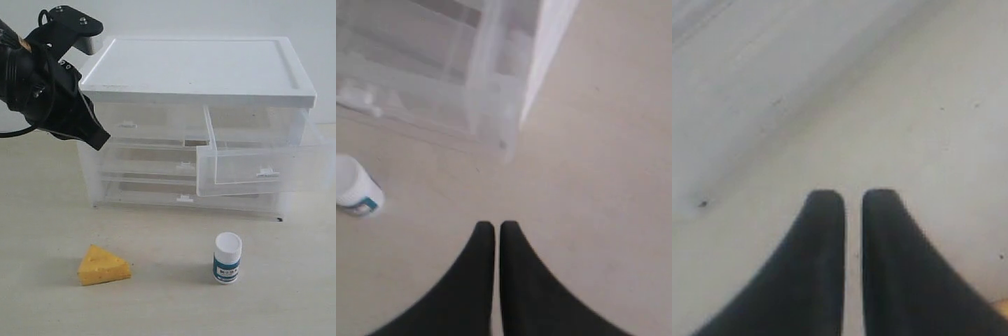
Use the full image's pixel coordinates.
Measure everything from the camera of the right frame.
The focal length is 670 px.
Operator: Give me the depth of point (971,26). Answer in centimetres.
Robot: 34.6 centimetres.
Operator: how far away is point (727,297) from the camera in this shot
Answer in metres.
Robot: 0.343 metres.
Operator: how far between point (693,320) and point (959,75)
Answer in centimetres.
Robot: 18.1 centimetres.
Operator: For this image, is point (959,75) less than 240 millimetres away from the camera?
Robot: Nope.
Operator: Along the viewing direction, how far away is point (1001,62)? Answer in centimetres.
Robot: 34.1 centimetres.
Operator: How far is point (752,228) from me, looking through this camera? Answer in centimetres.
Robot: 34.6 centimetres.
